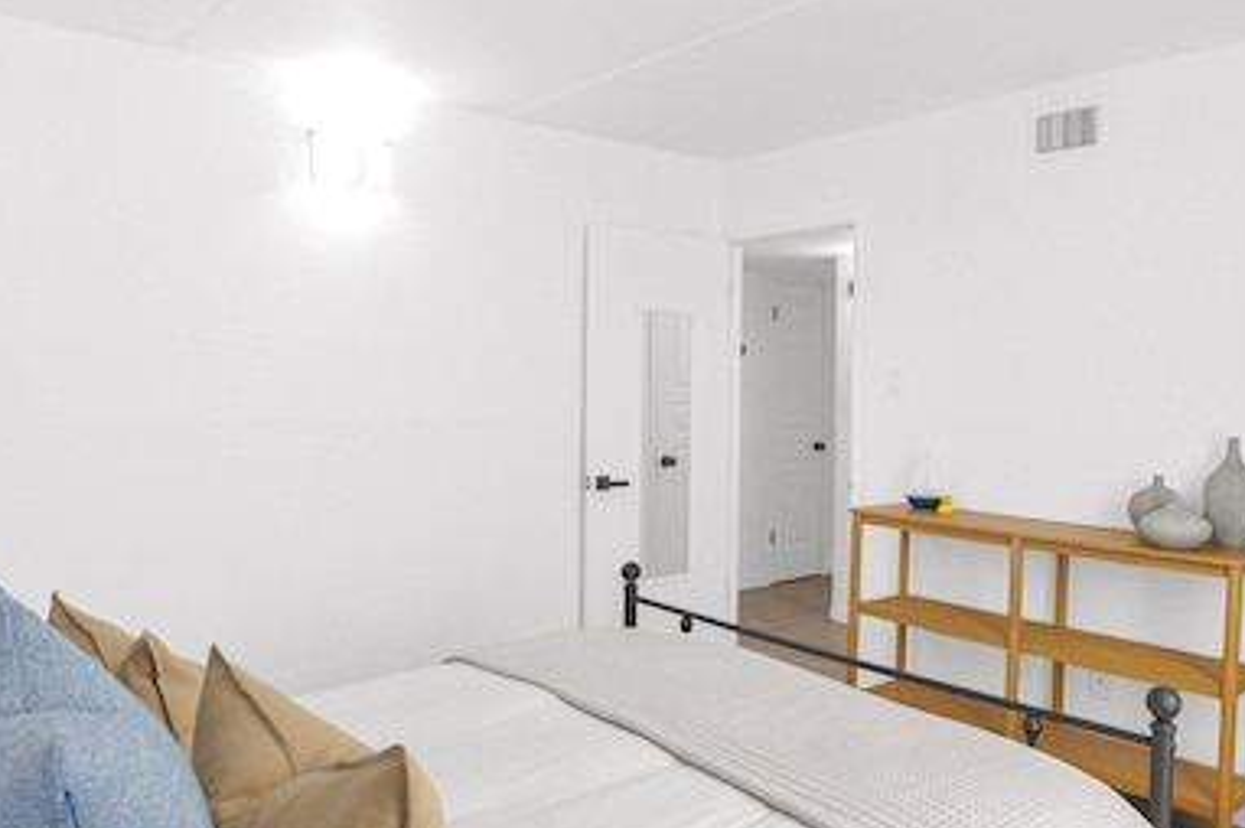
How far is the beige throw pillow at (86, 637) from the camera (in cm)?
178.2
